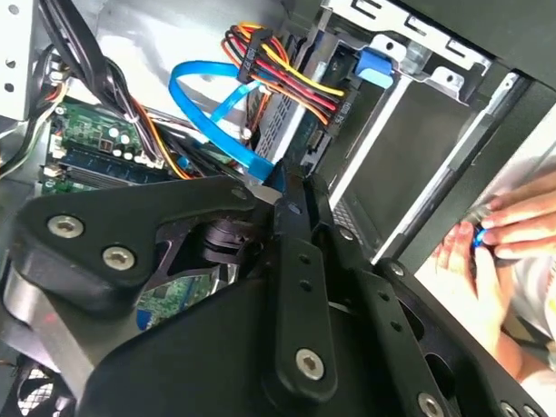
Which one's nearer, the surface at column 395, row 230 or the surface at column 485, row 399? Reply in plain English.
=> Looking at the surface at column 395, row 230 and the surface at column 485, row 399, what sits nearer the lens is the surface at column 485, row 399.
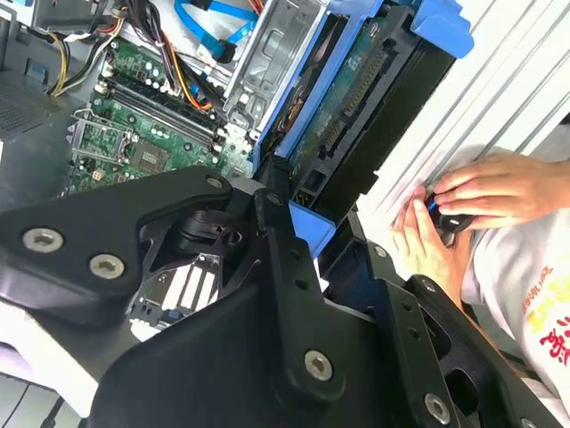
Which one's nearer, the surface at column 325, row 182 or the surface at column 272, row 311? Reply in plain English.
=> Looking at the surface at column 325, row 182 and the surface at column 272, row 311, what sits nearer the lens is the surface at column 272, row 311.
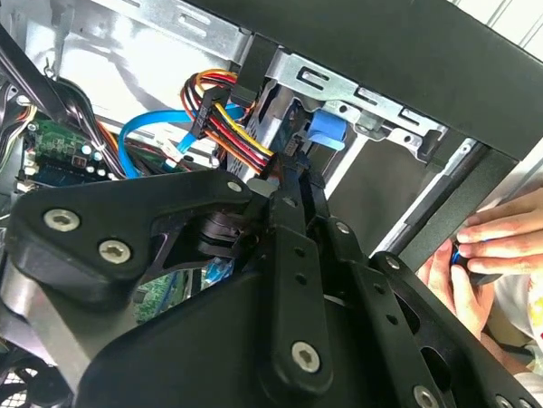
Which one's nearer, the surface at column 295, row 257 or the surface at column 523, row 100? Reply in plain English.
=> Looking at the surface at column 295, row 257 and the surface at column 523, row 100, what sits nearer the lens is the surface at column 295, row 257.
